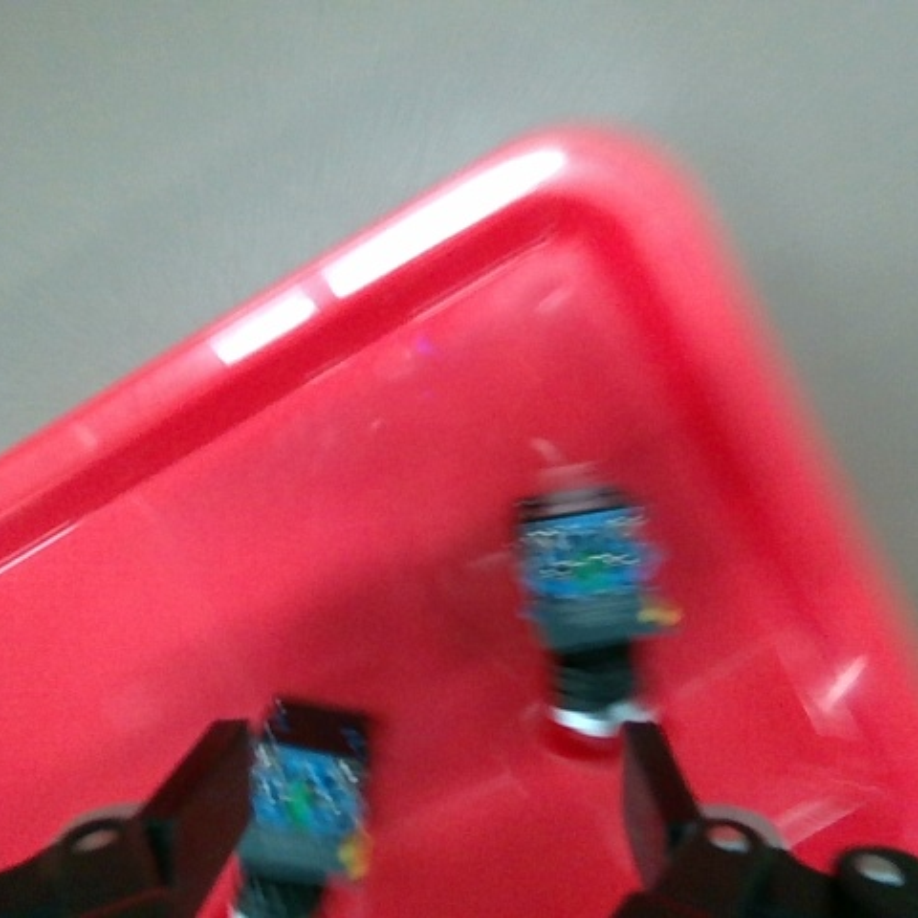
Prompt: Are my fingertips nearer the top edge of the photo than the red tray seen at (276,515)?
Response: no

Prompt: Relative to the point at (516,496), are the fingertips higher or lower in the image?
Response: lower

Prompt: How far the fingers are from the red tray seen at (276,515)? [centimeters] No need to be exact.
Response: 9

